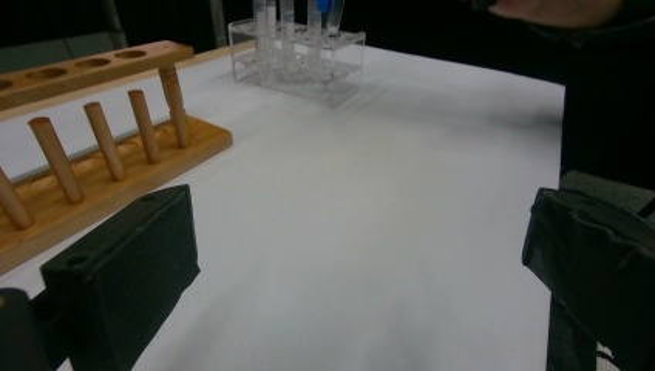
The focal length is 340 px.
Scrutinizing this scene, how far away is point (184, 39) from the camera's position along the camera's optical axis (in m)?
2.373

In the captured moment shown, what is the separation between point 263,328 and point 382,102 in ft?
1.066

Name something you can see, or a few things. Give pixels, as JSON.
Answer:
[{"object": "wooden rack", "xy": [95, 155]}]

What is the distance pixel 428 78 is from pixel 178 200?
1.649 feet

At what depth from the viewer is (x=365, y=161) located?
310 millimetres

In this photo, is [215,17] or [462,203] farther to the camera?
[215,17]

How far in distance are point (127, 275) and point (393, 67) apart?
55.0 cm

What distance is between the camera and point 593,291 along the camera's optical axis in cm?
6.8

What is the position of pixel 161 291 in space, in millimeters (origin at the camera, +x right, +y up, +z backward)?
(-37, -23, -73)

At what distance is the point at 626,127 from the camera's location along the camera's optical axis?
1.085 m

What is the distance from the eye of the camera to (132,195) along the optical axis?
24.7 centimetres

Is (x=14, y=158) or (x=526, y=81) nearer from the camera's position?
(x=14, y=158)

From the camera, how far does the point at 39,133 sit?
0.190 meters

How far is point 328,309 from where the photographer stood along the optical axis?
18.4 centimetres

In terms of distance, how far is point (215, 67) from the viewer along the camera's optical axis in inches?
20.15

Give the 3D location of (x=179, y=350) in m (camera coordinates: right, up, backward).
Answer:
(-0.072, -0.080, -0.163)

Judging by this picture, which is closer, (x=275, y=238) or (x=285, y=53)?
(x=275, y=238)
